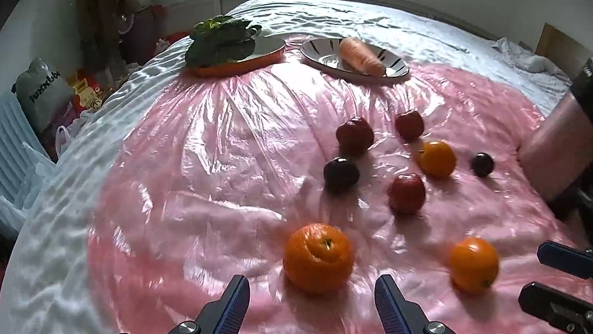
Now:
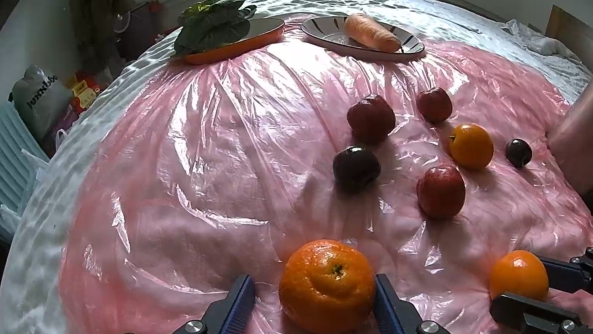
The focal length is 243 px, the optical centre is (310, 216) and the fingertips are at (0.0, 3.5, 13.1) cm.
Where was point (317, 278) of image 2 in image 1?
[313, 246]
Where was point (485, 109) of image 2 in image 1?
[456, 127]
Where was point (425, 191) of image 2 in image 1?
[394, 193]
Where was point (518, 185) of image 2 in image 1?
[479, 191]
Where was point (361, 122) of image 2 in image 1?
[347, 139]
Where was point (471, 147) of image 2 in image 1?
[436, 159]
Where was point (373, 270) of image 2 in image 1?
[353, 248]
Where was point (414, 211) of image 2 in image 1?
[385, 207]
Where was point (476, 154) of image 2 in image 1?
[440, 165]
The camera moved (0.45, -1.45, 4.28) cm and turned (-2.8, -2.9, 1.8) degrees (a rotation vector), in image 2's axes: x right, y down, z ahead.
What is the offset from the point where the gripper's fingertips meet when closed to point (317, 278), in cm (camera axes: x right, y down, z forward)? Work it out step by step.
In image 1: (313, 246)
Lens distortion: small
Without the rotation = (313, 246) rotated by (2.8, 2.9, -1.8) degrees = (326, 234)
Disparity in y = 234 - 278 = -44 px
Pixels from centre = 234 - 216 = 18 px
Depth = (focal length * move down - pixels from centre * move ahead) / disparity = (243 * (-1.45) - 18 * 4.28) / (-44) = (-352.35 - 77.04) / (-44) = -429.39 / (-44) = 9.8 cm
Right of the camera = (x - centre x) * depth / focal length = (317 - 310) * 9.8 / 243 = 0.3 cm
Down from the camera = (y - centre y) * depth / focal length = (278 - 216) * 9.8 / 243 = 2.5 cm
Offset = (right, down, depth) - fingertips = (0.3, 2.5, 9.8) - (0.0, 3.5, 13.1) = (0.3, -1.0, -3.3) cm
Between the fingers? maybe
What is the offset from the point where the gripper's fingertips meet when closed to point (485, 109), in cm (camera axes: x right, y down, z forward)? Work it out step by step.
In image 1: (456, 127)
Lens distortion: too large to triangulate
Estimated depth ≈ 19.3 cm
Right of the camera ≈ 19.0 cm
Down from the camera ≈ -11.5 cm
Offset = (right, down, depth) - fingertips = (19.0, -11.5, 19.3) - (0.0, 3.5, 13.1) = (19.0, -15.0, 6.2) cm
Between the fingers? no
